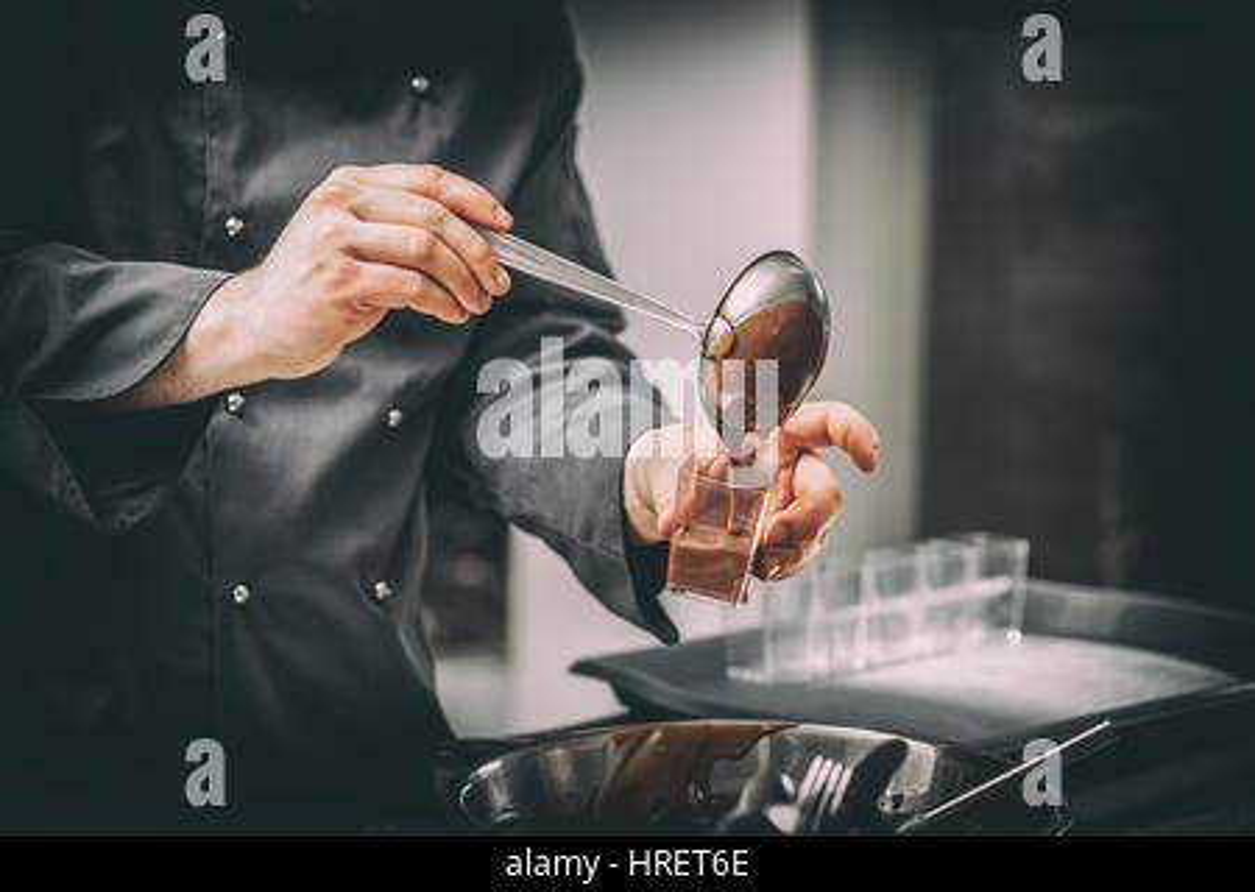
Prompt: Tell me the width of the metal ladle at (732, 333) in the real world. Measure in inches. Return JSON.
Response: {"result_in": 2.7}

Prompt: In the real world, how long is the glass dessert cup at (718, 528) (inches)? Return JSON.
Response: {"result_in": 2.2}

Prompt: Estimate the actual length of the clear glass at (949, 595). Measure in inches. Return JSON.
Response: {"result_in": 2.5}

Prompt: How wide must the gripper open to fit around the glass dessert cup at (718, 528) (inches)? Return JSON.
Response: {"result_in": 1.4}

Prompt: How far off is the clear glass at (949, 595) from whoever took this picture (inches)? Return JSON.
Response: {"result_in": 46.6}

